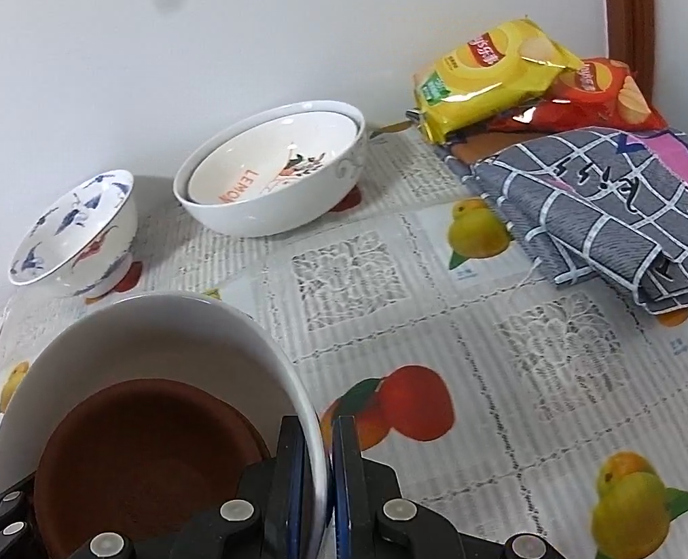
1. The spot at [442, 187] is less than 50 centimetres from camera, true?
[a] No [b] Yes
[b] Yes
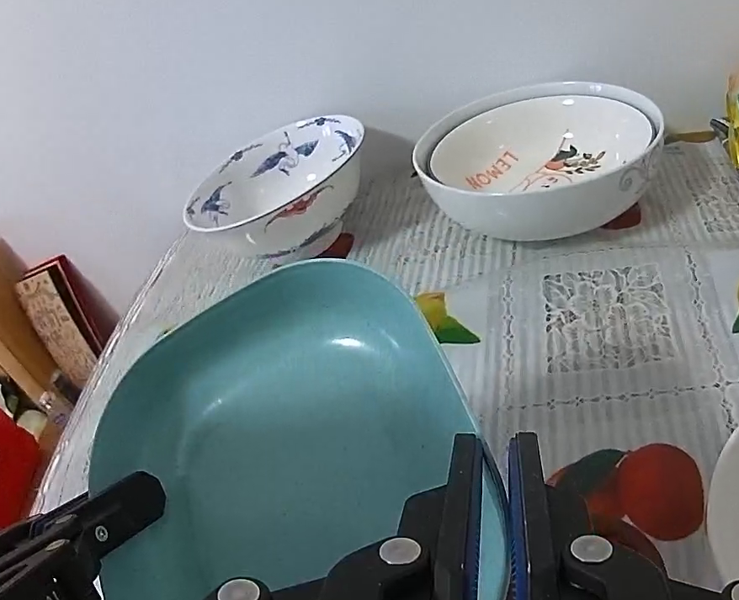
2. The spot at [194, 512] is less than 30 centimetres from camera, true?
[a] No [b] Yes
[b] Yes
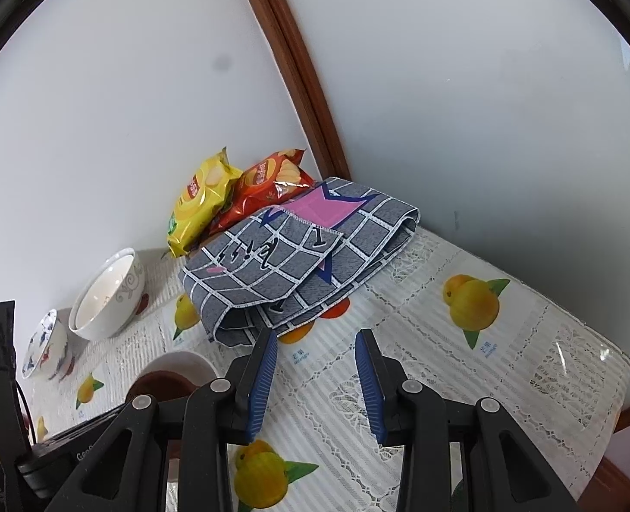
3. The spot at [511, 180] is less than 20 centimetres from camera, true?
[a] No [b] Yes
[a] No
